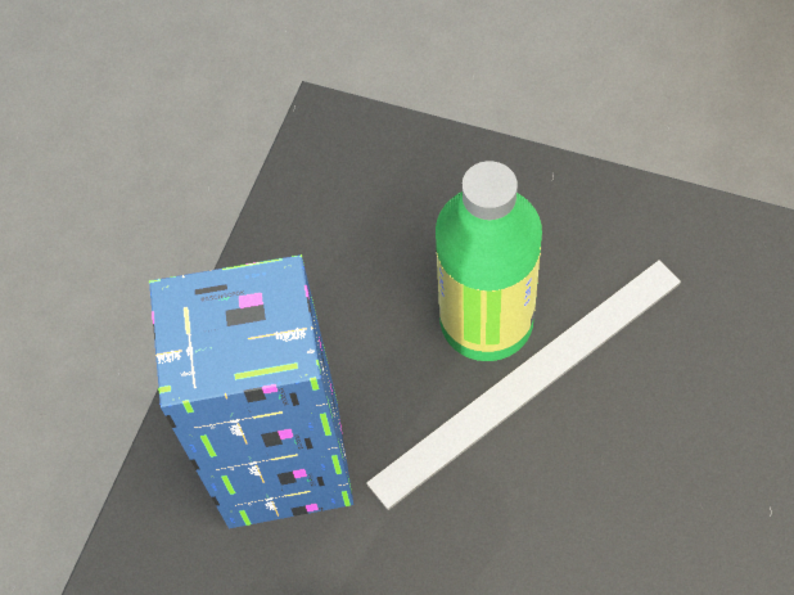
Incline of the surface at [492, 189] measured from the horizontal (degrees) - 0 degrees
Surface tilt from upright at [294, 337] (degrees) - 90 degrees
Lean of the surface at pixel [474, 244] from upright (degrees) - 29 degrees
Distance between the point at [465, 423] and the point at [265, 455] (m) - 0.159 m
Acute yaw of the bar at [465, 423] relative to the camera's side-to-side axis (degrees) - 38 degrees
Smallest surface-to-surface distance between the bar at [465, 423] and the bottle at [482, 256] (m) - 0.010 m
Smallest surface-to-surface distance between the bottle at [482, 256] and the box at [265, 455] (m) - 0.081 m
